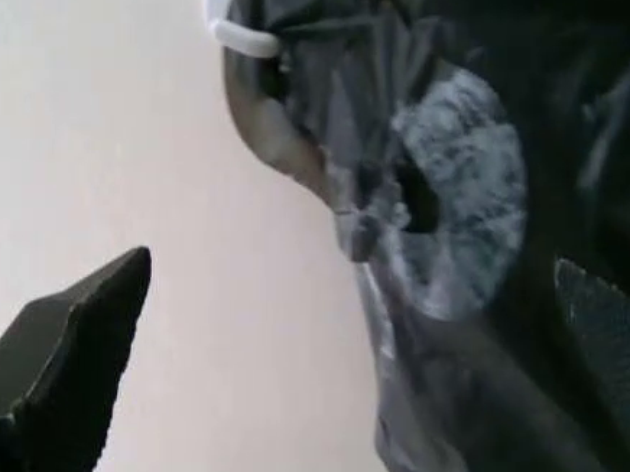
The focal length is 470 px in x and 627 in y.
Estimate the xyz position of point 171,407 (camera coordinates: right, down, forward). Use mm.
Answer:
(-126, 113, 405)

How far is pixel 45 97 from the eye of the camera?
0.945ft

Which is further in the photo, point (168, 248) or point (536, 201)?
point (168, 248)

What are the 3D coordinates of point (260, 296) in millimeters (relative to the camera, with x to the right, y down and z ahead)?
(-34, 28, 291)

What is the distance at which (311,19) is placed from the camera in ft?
0.520

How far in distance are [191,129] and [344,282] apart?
0.337 ft

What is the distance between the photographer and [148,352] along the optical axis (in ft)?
1.235

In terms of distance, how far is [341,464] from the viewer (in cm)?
33.7

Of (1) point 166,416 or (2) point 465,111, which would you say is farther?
(1) point 166,416

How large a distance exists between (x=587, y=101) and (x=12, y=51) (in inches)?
12.05

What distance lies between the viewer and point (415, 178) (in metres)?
0.142

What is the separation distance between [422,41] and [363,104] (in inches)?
0.86

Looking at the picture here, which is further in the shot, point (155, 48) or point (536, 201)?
point (155, 48)

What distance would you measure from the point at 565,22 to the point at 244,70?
0.335 feet

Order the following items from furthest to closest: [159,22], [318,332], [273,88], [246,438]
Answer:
[246,438], [318,332], [159,22], [273,88]

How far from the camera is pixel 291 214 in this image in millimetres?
251

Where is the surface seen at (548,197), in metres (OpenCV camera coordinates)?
(0.065, -0.008, 0.134)

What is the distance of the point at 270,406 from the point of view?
34.1cm

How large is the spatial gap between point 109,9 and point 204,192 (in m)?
0.086

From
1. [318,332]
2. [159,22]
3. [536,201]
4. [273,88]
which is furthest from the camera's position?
[318,332]

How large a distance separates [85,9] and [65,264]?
18.0 cm

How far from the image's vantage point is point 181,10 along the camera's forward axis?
22.1 cm

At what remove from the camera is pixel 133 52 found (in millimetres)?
244
